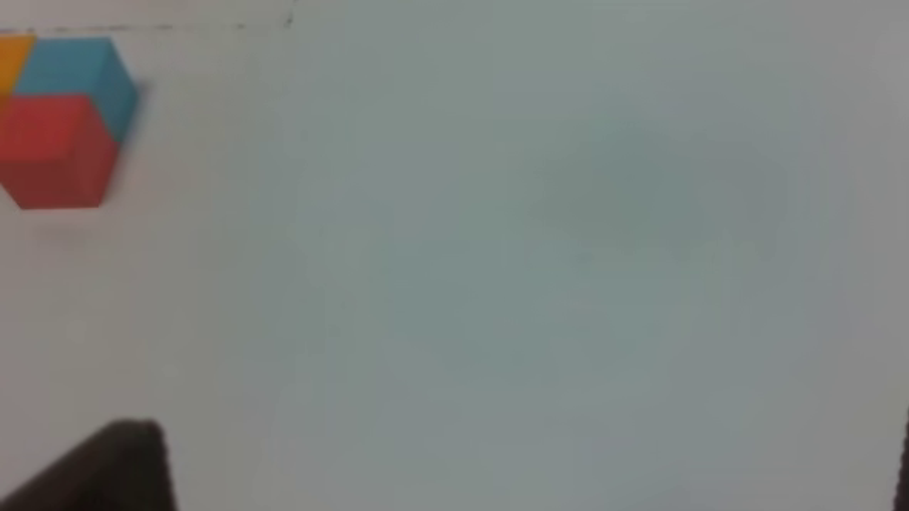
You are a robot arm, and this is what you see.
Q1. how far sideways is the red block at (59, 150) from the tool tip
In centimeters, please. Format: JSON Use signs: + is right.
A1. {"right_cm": -20.2}

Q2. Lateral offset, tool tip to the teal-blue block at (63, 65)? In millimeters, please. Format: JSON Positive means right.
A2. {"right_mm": -213}

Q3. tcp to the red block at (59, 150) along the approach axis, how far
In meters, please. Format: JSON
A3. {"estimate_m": 0.313}

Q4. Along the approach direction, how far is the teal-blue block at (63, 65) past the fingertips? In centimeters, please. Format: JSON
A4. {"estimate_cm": 35.9}

